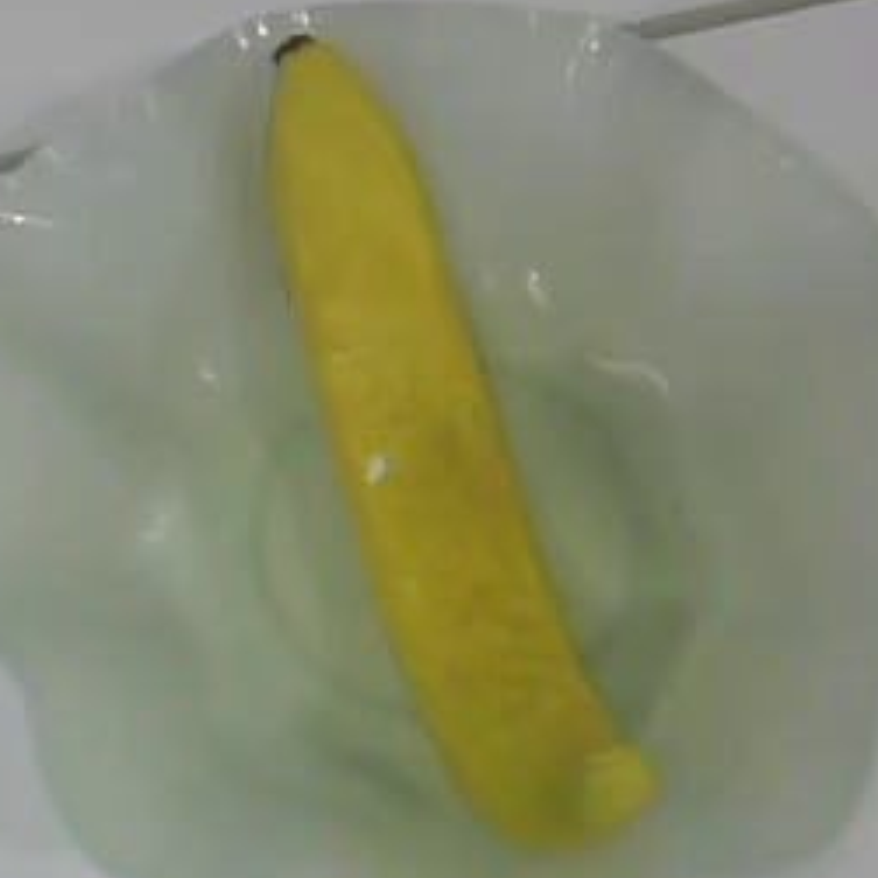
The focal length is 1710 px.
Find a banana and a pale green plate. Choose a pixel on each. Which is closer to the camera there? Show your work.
Banana: at (533, 746), depth ~ 34.0 cm
Pale green plate: at (690, 309), depth ~ 41.2 cm
Depths: 34.0 < 41.2
Answer: banana
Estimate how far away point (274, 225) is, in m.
0.388
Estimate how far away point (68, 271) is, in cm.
37.7
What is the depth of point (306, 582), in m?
0.401
